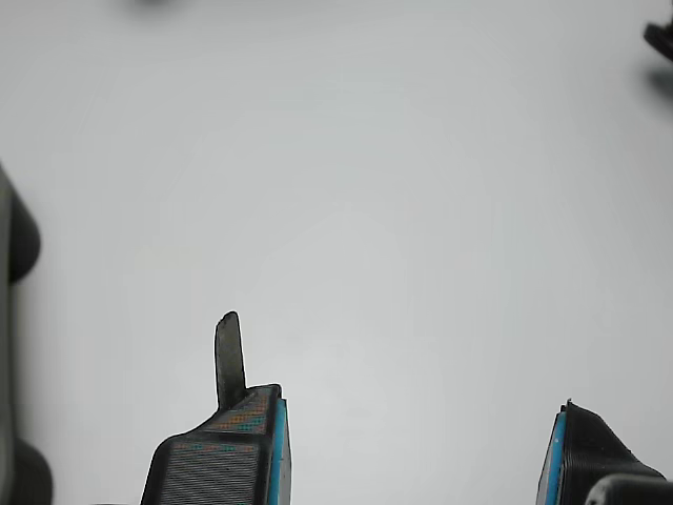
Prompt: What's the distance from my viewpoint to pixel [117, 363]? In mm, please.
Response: Around 291 mm.

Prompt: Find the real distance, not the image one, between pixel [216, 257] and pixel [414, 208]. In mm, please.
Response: I'd say 91 mm.

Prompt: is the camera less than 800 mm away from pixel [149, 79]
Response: yes

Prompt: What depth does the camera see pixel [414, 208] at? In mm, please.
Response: Looks like 327 mm.

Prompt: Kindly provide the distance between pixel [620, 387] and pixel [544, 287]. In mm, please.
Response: roughly 58 mm

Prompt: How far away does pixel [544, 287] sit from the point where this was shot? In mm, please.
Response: The depth is 312 mm.

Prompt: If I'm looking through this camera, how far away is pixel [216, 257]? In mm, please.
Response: Depth: 314 mm.

